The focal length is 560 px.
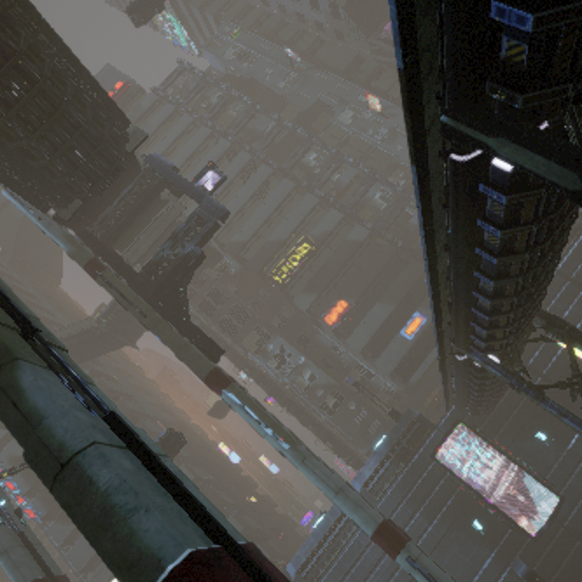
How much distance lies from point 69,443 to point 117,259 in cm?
2311

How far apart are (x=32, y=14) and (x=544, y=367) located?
30618mm

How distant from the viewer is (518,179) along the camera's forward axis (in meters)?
9.51

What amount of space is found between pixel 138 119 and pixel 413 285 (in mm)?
36072

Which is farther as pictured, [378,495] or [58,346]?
[378,495]

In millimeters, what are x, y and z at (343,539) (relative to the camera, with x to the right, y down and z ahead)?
(3060, 14197, 32435)

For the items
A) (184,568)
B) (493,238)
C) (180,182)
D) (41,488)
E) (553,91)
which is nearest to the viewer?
(184,568)

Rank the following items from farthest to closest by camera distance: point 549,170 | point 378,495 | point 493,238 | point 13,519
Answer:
point 378,495, point 13,519, point 493,238, point 549,170

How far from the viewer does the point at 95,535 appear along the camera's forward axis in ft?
20.6

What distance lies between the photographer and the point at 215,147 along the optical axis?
5698 cm

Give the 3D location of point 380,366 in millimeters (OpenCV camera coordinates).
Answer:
(7148, 5916, 44455)

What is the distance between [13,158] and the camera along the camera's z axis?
22.8 metres

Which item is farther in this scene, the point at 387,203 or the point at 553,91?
the point at 387,203

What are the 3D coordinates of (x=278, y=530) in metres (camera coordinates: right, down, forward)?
(-1.06, 22.35, 53.06)

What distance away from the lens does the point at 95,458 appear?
6659 millimetres

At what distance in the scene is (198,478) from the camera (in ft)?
158

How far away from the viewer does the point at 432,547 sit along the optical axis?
30449 mm

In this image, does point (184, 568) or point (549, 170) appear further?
point (549, 170)

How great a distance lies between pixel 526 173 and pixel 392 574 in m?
27.5

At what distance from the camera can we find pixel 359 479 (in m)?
33.5

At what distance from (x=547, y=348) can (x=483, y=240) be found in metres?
23.4

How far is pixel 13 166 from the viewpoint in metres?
23.0

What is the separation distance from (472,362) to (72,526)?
1621 inches
